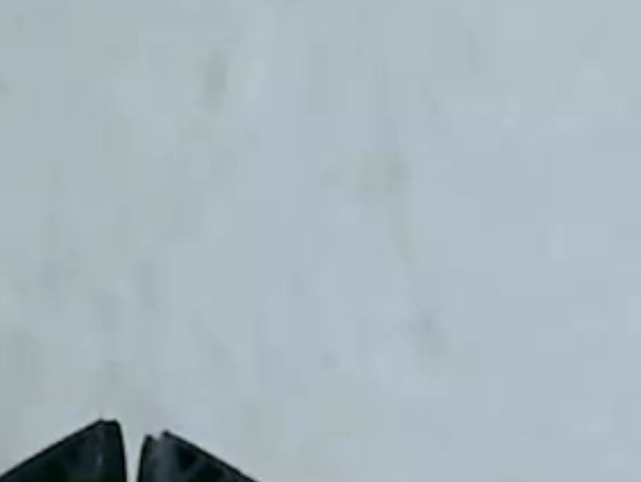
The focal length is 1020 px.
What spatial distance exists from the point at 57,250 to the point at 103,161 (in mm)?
21

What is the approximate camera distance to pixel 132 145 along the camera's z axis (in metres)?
0.213

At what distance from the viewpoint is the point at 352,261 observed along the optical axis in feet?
0.705

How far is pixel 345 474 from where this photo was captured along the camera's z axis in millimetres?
205

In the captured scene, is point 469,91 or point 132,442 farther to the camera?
point 469,91

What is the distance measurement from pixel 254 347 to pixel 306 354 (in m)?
0.011

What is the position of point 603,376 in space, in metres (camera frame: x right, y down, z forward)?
(0.058, 0.028, 0.218)

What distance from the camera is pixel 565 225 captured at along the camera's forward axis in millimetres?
224

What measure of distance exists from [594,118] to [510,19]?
2.8 cm

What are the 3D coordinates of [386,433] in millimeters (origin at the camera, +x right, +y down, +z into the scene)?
(13, 39, 208)

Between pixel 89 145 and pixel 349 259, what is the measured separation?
0.194 ft

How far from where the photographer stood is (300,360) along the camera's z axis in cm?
20.8

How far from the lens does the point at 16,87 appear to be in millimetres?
211

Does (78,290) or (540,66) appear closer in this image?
(78,290)

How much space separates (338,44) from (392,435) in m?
0.084

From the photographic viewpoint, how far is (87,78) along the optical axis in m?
0.214

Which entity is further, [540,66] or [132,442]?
[540,66]

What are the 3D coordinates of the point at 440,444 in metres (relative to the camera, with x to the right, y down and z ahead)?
(0.024, 0.042, 0.209)

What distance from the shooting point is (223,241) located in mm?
211

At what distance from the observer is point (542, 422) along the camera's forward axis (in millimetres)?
214

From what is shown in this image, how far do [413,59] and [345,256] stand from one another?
0.045 metres
